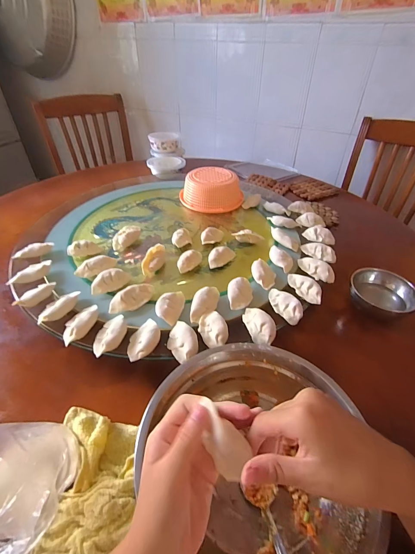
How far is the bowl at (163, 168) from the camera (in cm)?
96.3
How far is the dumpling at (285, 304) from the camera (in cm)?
46.1
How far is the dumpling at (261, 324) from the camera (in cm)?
42.8
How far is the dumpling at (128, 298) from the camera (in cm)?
46.5
